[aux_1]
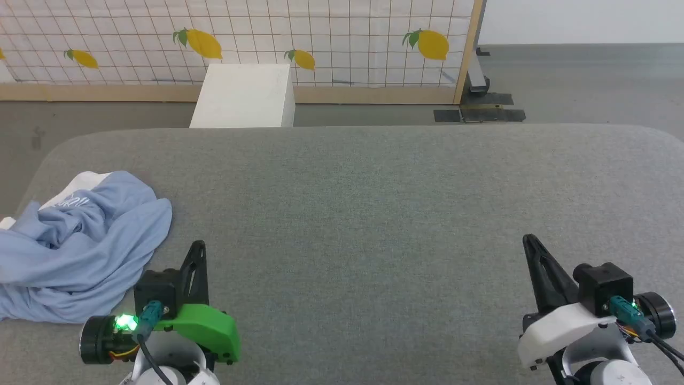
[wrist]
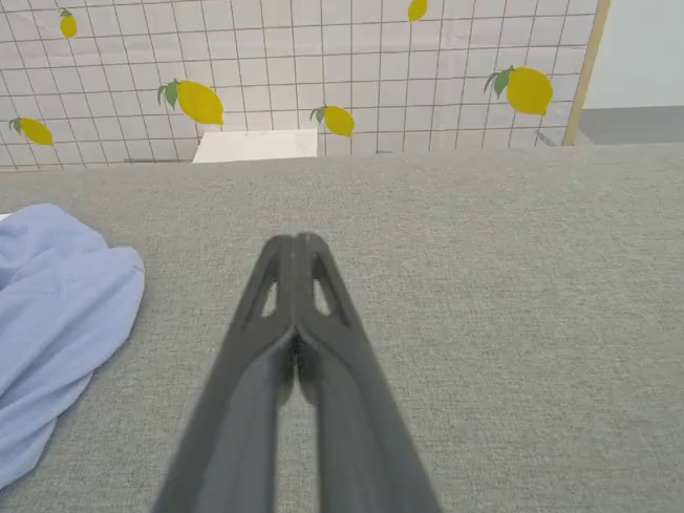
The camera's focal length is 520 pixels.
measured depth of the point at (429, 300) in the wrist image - 29.9 cm
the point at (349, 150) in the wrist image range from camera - 98.5 cm
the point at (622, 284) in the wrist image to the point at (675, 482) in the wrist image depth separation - 8.3 cm
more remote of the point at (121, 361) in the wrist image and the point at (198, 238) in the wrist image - the point at (198, 238) in the wrist image
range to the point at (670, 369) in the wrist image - 26.6 cm
